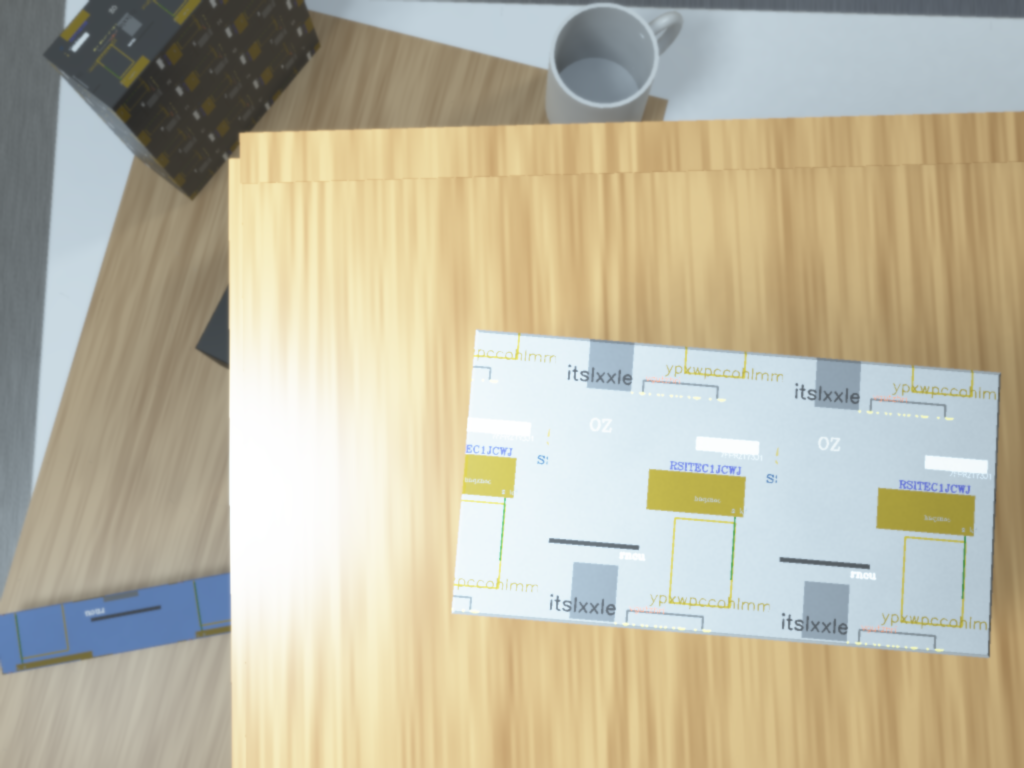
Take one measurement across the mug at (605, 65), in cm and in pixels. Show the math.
Actual span ≈ 8.1 cm
Edges: (549, 60), (656, 70)
Span in the image = √((656 - 549)² + (70 - 60)²) = 107 px
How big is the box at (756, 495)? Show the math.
Actual span ≈ 13.0 cm
Edges: (464, 471), (994, 515)
Span in the image = √((994 - 464)² + (515 - 471)²) = 532 px
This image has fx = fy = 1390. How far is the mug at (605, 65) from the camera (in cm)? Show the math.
Depth = focal length · actual span / span in the image = 1390 · 8.1 / 107 = 105.2 cm
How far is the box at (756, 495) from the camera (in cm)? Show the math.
Depth = focal length · actual span / span in the image = 1390 · 13.0 / 532 = 34.0 cm
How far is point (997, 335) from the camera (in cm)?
42.3
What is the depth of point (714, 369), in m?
0.344
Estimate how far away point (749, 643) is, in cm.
41.1
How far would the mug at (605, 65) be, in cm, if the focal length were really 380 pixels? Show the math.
Depth = focal length · actual span / span in the image = 380 · 8.1 / 107 = 28.8 cm
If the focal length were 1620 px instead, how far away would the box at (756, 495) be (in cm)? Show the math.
Depth = focal length · actual span / span in the image = 1620 · 13.0 / 532 = 39.6 cm
